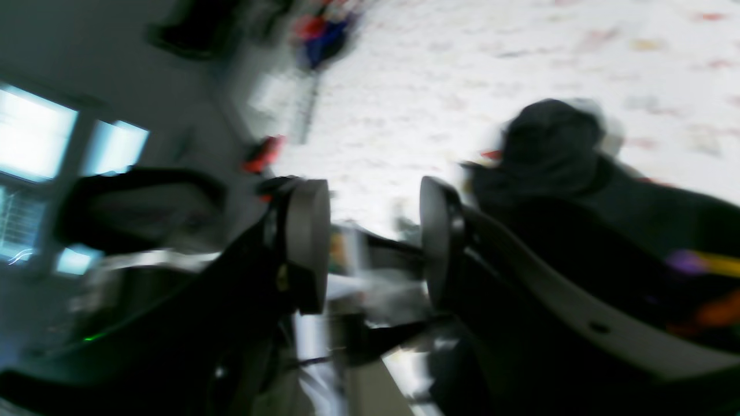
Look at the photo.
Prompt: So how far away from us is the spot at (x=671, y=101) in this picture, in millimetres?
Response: 190 millimetres

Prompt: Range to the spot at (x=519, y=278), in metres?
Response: 0.065 metres

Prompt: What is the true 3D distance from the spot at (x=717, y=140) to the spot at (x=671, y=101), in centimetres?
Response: 3.5 centimetres

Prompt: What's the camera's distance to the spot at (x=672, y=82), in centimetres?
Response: 19.3 centimetres

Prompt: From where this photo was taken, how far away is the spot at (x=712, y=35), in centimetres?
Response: 18.5 centimetres

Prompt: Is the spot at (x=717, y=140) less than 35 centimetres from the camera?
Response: Yes

